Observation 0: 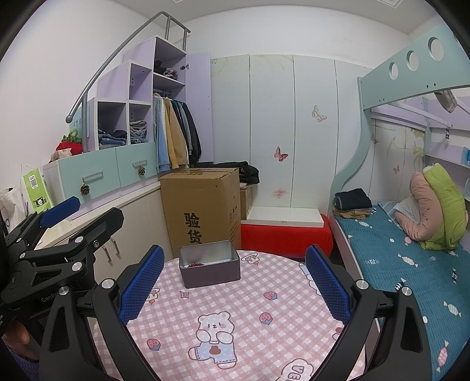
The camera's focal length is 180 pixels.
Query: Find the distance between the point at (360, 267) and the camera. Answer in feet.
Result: 2.5ft
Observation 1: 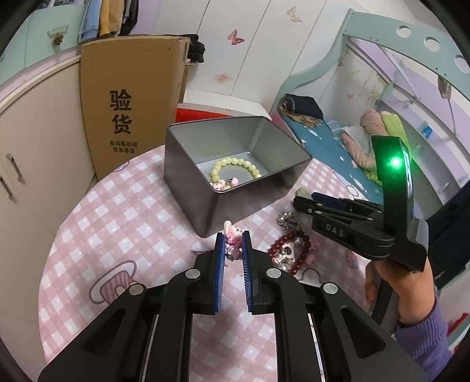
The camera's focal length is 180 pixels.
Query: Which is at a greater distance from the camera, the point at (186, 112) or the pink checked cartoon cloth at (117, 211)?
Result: the point at (186, 112)
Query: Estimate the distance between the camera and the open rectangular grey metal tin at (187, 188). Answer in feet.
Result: 0.5ft
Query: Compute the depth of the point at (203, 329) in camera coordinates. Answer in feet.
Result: 0.4ft
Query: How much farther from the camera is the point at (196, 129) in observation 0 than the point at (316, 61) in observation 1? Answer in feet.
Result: 1.6ft
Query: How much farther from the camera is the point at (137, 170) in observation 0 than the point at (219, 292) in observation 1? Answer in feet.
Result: 3.1ft
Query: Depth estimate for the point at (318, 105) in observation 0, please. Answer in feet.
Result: 4.4ft
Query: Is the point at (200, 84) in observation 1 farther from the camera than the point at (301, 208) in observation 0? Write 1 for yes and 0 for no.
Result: 0
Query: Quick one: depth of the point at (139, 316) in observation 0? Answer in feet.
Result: 1.0ft
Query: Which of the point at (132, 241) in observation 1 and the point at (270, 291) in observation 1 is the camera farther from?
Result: the point at (132, 241) in observation 1
